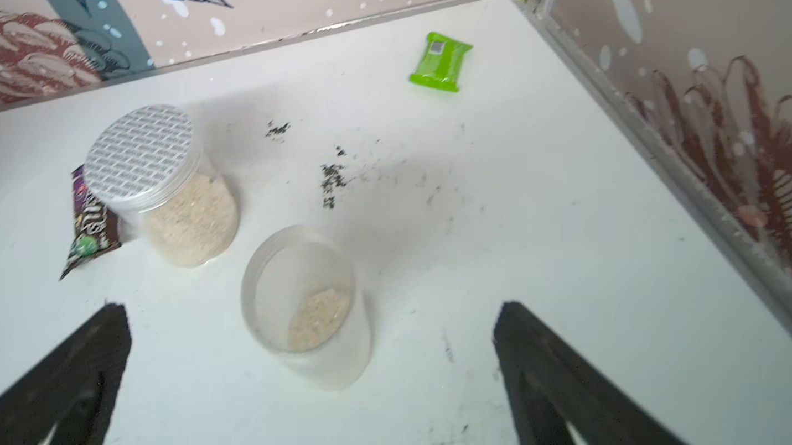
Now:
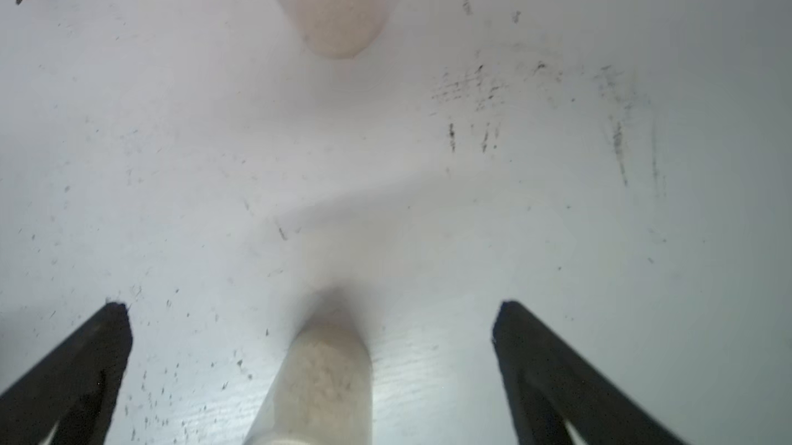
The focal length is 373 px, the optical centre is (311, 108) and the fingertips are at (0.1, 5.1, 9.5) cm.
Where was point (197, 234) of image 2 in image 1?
out of view
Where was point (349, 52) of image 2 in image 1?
[338, 387]
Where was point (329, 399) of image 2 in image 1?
out of view
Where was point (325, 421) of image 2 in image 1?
out of view
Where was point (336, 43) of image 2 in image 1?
[325, 381]
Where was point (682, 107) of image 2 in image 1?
out of view
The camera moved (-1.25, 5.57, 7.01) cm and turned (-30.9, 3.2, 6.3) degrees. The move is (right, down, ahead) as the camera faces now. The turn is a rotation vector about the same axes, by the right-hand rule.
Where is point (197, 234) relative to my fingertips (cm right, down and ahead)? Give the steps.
In image 1: out of view, so can't triangulate
Depth ~ 25.9 cm
Right of the camera ~ -7.9 cm
Down from the camera ~ 8.2 cm
From the fingertips = (right, down, depth) - fingertips = (-7.9, 8.2, 25.9) - (0.1, 5.1, 9.5) = (-8.0, 3.1, 16.4) cm
Between the fingers? no
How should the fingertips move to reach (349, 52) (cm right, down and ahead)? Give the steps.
In image 1: (338, 387)
Lens distortion: small, but non-square pixels can throw off triangulation
Depth ~ 24.8 cm
Right of the camera ~ 2.5 cm
Down from the camera ~ -3.5 cm
From the fingertips = (right, down, depth) - fingertips = (2.5, -3.5, 24.8) - (0.1, 5.1, 9.5) = (2.4, -8.6, 15.3) cm
Between the fingers? no
